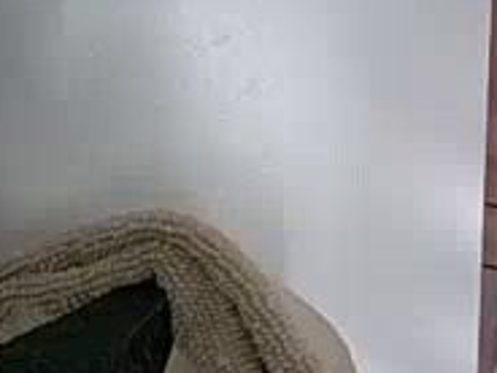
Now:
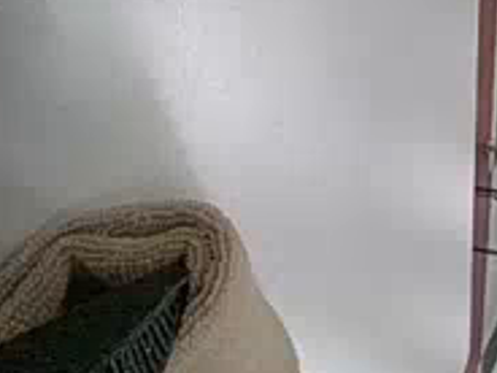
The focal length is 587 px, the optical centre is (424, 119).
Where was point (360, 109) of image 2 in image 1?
[359, 140]
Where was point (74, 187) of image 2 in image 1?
[40, 231]
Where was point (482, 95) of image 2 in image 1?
out of view
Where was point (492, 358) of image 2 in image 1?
out of view
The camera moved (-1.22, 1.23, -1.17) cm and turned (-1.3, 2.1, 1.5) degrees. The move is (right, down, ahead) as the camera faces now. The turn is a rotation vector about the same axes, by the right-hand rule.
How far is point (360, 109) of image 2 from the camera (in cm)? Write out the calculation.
In image 1: (359, 140)
Lens distortion: small
Corrected for the turn = (359, 140) rotated by (1.3, -2.1, -1.5) degrees = (338, 129)
Parallax in x = 338 - 360 = -22 px
Pixels from centre = 338 - 424 = -86 px
Depth = (focal length * move right - pixels from centre * move ahead) / parallax = (587 * (-1.22) - (-86) * (-1.17)) / (-22) = (-716.14 - 100.62) / (-22) = -816.76 / (-22) = 37.1 cm
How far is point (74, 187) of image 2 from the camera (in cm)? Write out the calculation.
In image 1: (40, 231)
Lens distortion: small
Corrected for the turn = (40, 231) rotated by (1.3, -2.1, -1.5) degrees = (13, 230)
Parallax in x = 13 - 74 = -61 px
Pixels from centre = 13 - 424 = -411 px
Depth = (focal length * move right - pixels from centre * move ahead) / parallax = (587 * (-1.22) - (-411) * (-1.17)) / (-61) = (-716.14 - 480.87) / (-61) = -1197.01 / (-61) = 19.6 cm
